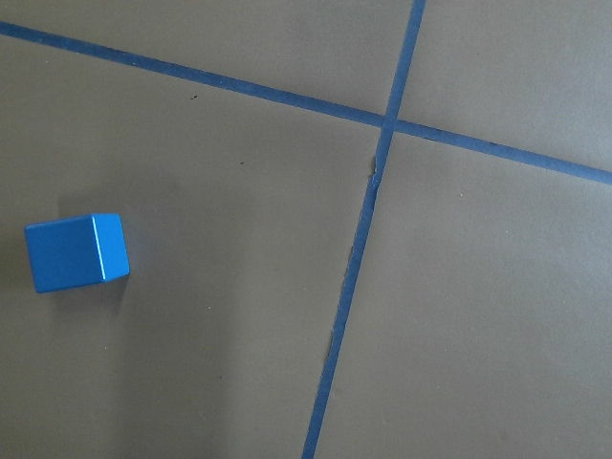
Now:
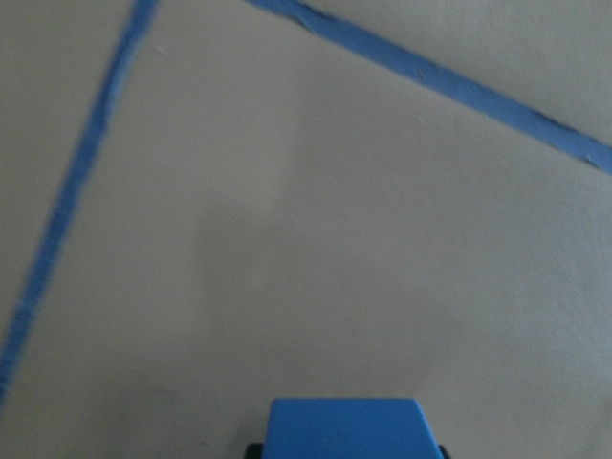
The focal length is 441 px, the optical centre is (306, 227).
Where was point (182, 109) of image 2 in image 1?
out of view
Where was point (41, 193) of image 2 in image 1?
out of view
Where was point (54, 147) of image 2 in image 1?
out of view
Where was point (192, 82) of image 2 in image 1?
out of view
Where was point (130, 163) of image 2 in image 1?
out of view
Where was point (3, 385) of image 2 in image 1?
out of view
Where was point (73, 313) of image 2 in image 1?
out of view
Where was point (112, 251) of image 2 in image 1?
out of view
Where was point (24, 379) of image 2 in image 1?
out of view
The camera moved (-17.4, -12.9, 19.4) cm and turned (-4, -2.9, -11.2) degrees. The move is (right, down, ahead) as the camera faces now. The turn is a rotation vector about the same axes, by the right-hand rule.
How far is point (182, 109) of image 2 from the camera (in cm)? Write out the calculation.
Match in image 1: out of view, so can't triangulate
Depth by eye ≈ 16.3 cm
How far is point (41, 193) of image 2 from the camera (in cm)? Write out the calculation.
Match in image 1: out of view, so can't triangulate
Depth by eye ≈ 16.8 cm
